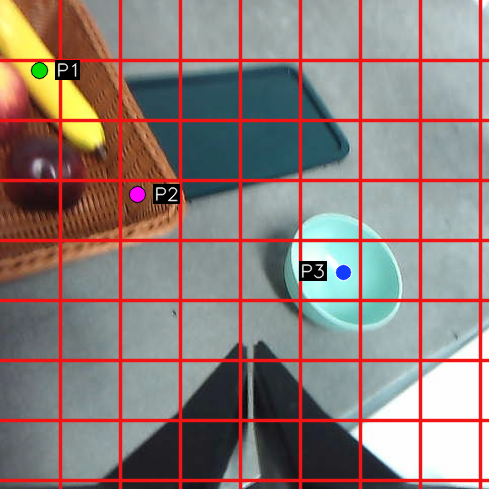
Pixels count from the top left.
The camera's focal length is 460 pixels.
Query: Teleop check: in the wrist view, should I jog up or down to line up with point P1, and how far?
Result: Up: 7.2 cm
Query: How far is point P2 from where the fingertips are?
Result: About 32.9 cm
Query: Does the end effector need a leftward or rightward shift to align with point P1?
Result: Left
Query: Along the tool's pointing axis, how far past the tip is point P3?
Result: About 35.3 cm
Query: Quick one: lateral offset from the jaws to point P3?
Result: Right: 9.9 cm
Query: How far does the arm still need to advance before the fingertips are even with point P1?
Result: About 34.4 cm
